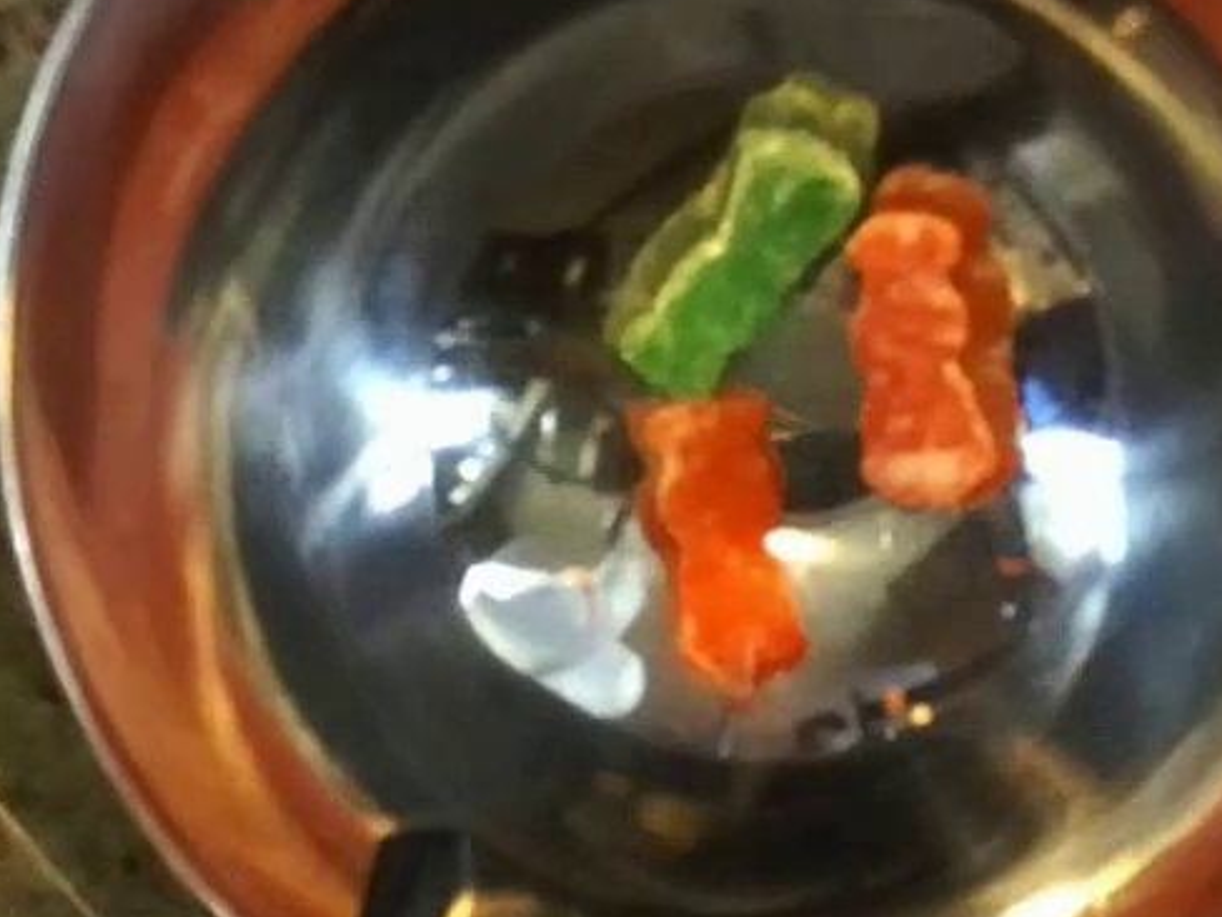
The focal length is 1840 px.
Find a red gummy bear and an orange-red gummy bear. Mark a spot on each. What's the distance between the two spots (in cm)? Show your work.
Red gummy bear: pixel (937, 341), depth ≈ 18.6 cm
Orange-red gummy bear: pixel (717, 549), depth ≈ 19.4 cm
Difference in the image plane ≈ 3.0 cm
Depth difference = 19.4 - 18.6 = 0.8 cm
Straight-line distance = √(difference in the image plane² + depth difference²) = √(3.0² + 0.8²) = 3.1 cm
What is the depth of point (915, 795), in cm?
19.6
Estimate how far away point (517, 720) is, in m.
0.20
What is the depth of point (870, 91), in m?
0.18
